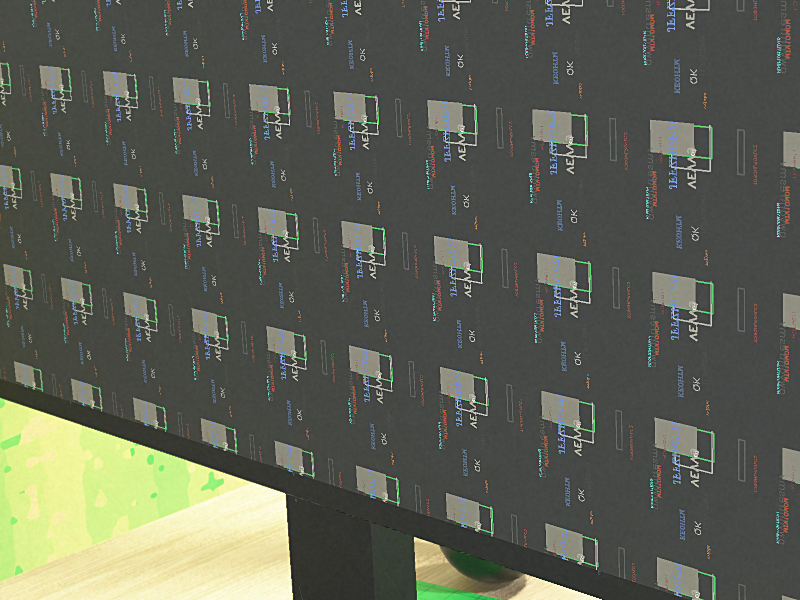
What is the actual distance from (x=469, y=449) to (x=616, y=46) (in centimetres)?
17.5

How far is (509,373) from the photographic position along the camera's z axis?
2.143 feet

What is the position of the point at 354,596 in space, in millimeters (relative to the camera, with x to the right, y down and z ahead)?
(-20, 128, 764)

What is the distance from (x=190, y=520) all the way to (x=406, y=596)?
1.275 feet

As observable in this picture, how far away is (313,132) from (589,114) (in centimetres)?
14.4

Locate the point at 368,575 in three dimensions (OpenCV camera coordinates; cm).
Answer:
(-1.3, 11.8, 75.4)

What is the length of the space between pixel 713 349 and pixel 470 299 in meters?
0.110

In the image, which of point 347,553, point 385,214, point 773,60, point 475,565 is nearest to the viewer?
point 773,60

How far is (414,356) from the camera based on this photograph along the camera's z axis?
2.260 feet

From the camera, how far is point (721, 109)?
1.839ft

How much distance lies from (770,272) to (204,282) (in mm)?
298

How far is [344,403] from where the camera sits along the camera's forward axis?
0.725 meters

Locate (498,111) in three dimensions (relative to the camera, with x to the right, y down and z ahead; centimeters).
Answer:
(3.5, -6.7, 63.0)

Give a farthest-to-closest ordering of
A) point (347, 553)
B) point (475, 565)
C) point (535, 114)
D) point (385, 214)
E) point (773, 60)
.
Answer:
point (475, 565)
point (347, 553)
point (385, 214)
point (535, 114)
point (773, 60)

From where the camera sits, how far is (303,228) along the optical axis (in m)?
0.721

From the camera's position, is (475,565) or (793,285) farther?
(475,565)

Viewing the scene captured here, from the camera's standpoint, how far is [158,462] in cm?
120.5

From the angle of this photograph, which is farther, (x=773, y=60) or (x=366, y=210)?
(x=366, y=210)

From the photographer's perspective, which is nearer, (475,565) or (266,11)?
(266,11)

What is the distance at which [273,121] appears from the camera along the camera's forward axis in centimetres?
72.0

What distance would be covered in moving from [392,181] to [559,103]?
0.092m

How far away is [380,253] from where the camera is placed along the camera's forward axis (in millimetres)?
690

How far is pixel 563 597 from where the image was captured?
98.7 cm
